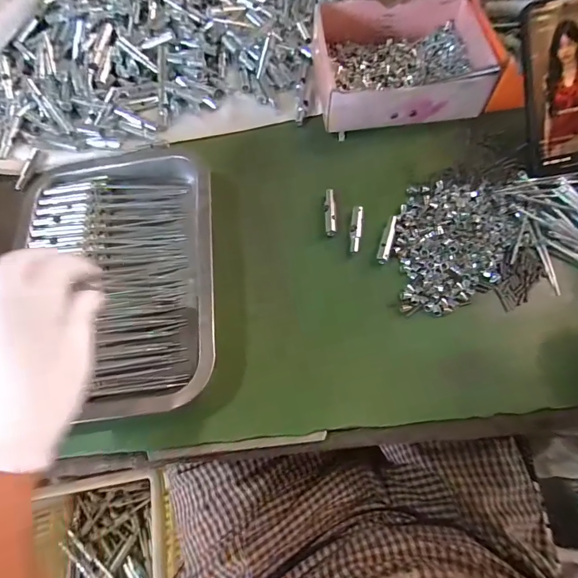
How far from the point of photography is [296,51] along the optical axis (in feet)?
1.486

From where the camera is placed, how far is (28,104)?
0.447m

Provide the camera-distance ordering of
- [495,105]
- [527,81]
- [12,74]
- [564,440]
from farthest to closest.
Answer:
[564,440]
[12,74]
[495,105]
[527,81]

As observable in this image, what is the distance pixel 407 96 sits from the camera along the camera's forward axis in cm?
37.3

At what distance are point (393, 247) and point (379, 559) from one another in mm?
290

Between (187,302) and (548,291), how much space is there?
0.337 m

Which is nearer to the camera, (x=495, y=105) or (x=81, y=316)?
(x=81, y=316)

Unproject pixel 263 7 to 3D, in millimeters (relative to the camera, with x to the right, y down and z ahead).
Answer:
(-31, -346, 457)

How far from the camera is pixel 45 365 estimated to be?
229 mm

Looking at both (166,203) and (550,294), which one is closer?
(550,294)

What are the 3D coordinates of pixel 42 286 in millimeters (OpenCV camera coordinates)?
(-155, -1, 238)

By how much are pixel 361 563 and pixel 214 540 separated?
16.2 cm

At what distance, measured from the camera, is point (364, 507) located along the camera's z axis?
422mm

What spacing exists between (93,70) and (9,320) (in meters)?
0.361

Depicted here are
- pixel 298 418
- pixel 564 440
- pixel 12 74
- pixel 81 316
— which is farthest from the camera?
pixel 564 440

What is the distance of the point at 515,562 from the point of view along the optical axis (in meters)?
0.343

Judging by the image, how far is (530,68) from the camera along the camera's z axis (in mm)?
346

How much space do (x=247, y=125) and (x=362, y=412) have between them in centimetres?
33.9

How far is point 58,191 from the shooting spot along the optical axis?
15.20 inches

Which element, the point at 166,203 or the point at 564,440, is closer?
the point at 166,203

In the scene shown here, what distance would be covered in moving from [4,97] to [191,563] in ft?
1.890

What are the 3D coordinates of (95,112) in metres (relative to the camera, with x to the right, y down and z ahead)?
(-0.224, -0.205, 0.439)

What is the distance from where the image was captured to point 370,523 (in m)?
0.405
